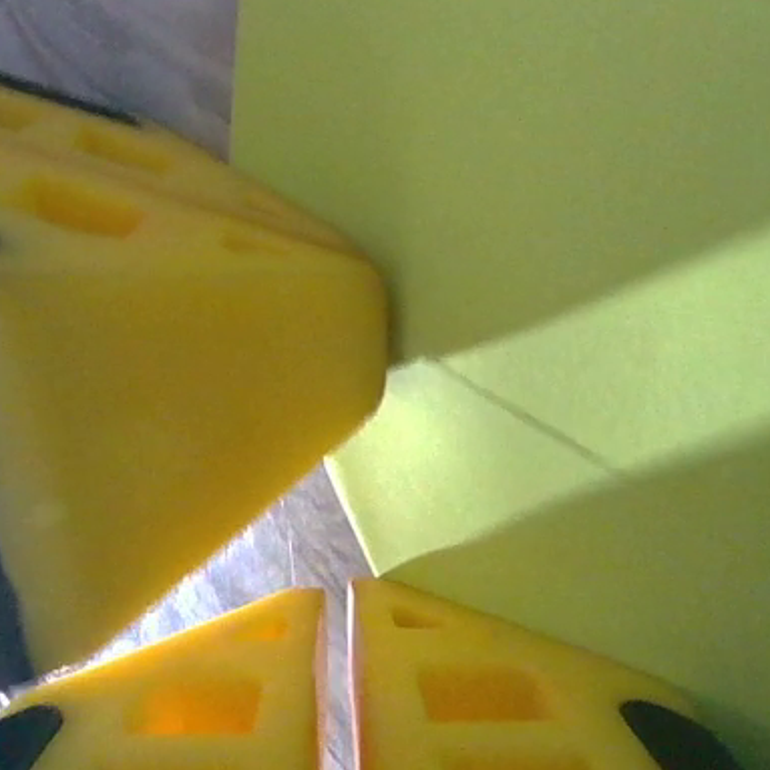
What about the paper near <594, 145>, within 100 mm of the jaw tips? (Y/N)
Y

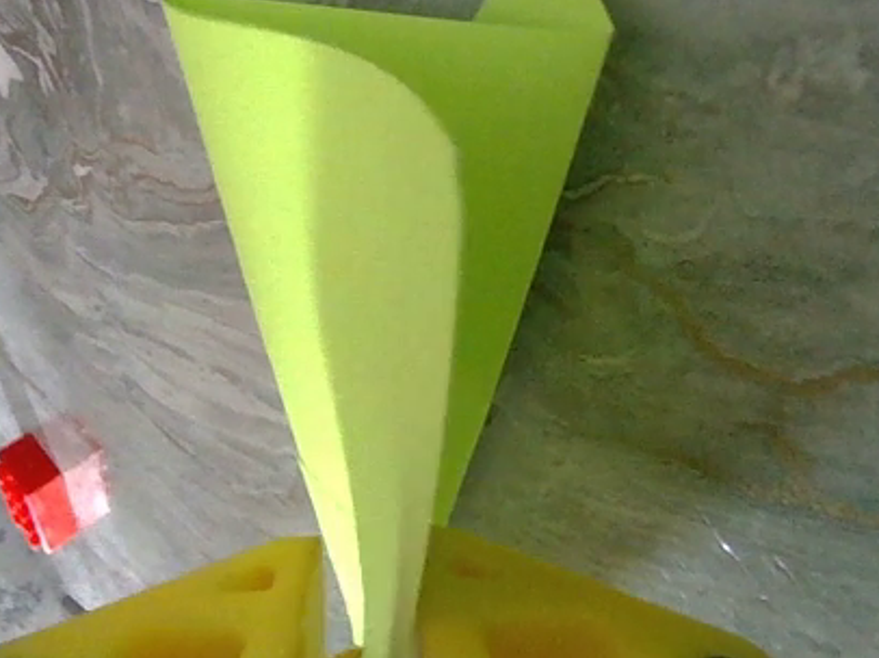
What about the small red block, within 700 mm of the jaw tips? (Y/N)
Y

